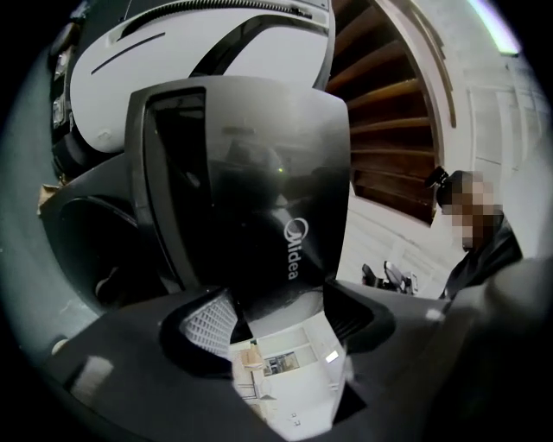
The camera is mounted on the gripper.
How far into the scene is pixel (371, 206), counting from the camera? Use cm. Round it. 154 centimeters
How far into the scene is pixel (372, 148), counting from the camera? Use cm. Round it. 108 centimeters
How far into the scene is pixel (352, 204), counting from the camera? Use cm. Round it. 188 centimeters
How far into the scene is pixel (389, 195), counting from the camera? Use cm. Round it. 138 centimeters
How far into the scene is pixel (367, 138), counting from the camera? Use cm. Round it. 110 centimeters
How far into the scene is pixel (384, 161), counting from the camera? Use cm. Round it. 112 centimeters
